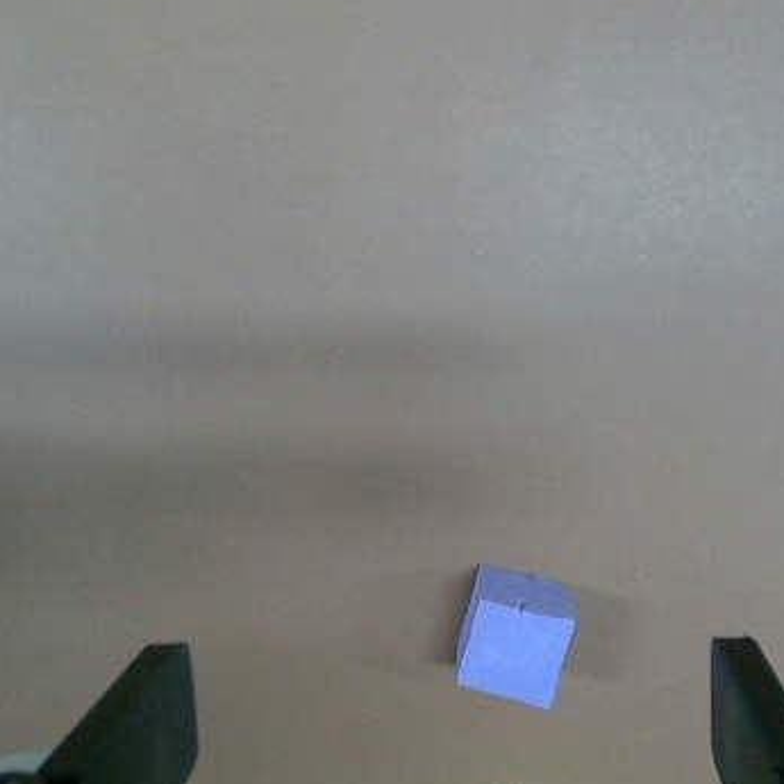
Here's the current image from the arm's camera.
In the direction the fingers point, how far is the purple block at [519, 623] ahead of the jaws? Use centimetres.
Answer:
36.1 cm.
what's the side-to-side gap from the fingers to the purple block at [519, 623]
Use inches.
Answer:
Roughly 0.7 in right for the purple block at [519, 623].
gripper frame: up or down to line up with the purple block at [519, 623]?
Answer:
In the gripper frame, pointing straight at the purple block at [519, 623] requires the gripper to move down.
